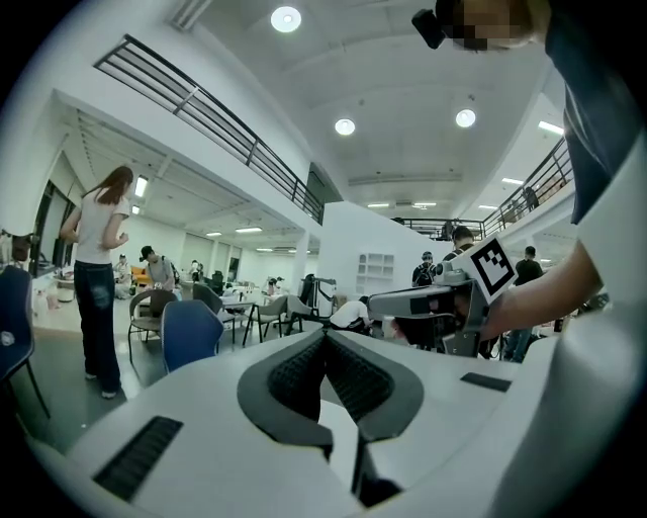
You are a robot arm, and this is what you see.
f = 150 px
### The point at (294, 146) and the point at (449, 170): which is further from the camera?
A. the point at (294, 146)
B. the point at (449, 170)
B

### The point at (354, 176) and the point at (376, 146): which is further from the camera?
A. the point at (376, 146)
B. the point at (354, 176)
B

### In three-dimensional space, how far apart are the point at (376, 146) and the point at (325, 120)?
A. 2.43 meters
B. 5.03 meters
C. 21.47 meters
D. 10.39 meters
A

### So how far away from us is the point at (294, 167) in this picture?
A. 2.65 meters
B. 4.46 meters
B

